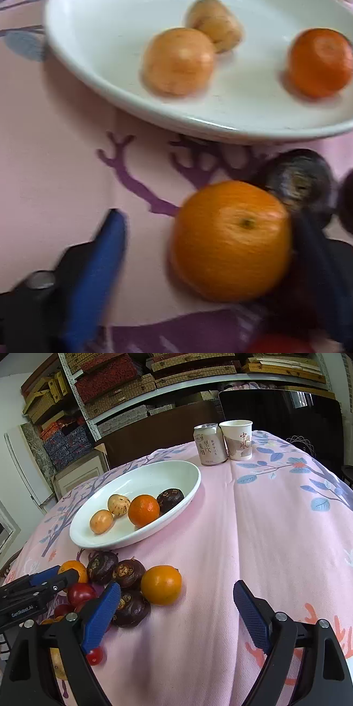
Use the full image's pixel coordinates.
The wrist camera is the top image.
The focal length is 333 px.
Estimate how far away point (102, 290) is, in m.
0.083
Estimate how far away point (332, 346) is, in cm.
11.5
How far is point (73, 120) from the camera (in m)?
0.173
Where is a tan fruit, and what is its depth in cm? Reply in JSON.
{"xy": [214, 23], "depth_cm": 19.9}
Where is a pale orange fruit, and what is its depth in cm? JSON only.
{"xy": [179, 61], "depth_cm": 17.4}
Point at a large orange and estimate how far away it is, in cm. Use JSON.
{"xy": [233, 242], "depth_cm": 10.4}
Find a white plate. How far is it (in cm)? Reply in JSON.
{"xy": [115, 3], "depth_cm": 25.5}
